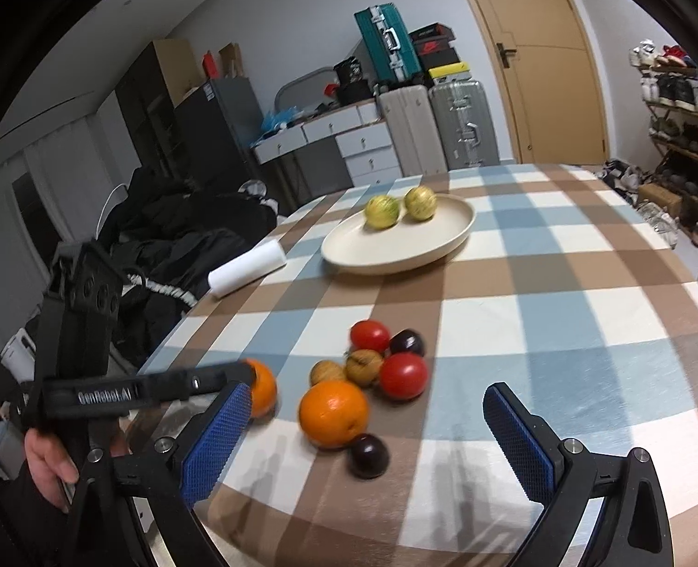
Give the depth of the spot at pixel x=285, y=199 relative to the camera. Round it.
~233 centimeters
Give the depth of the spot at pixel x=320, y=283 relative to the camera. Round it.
~34 centimeters
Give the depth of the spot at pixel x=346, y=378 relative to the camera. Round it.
~19 centimeters
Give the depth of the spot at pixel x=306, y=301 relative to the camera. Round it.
~32 centimeters
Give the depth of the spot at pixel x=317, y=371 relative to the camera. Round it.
~19 centimeters
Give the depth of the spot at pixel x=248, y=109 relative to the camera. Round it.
~200 centimeters
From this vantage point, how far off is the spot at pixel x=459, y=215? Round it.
~34 centimeters
